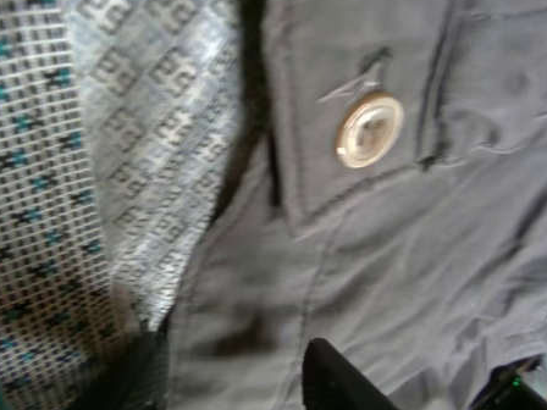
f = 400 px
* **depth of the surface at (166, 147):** 0.06 m.
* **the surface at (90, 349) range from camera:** 0.07 m.
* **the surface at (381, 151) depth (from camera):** 0.09 m.
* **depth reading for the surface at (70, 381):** 0.08 m.
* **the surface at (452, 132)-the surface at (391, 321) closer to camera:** The surface at (452, 132).
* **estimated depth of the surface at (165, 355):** 0.09 m.
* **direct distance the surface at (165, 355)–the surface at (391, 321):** 0.09 m.
